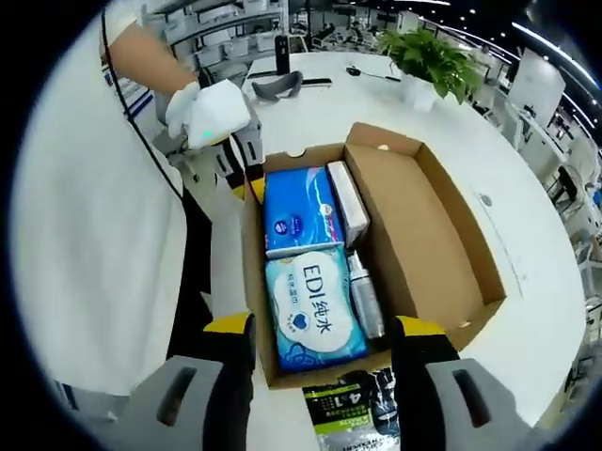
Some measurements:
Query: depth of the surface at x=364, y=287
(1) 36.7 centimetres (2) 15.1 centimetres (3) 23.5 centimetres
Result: 3
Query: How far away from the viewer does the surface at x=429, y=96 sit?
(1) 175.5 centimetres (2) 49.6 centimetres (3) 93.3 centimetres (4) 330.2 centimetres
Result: 2
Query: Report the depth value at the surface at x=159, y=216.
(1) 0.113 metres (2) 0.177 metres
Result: 2
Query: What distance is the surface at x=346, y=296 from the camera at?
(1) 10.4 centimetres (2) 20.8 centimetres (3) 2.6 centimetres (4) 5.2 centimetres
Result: 2
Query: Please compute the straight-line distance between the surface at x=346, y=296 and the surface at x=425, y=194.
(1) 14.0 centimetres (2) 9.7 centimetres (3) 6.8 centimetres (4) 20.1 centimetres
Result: 4
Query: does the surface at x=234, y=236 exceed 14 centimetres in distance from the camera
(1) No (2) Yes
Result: 2
